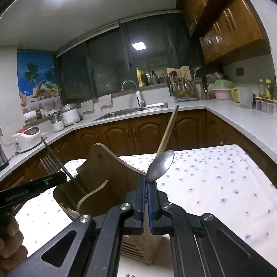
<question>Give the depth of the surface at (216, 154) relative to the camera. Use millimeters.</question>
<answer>389 mm</answer>
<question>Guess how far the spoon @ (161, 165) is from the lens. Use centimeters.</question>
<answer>11.2 cm</answer>
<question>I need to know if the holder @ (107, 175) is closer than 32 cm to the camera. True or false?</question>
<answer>True</answer>
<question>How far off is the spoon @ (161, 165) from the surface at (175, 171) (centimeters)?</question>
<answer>28.2 cm</answer>
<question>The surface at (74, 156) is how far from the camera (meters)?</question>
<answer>1.400 m</answer>
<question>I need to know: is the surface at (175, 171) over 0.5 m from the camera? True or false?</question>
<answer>False</answer>
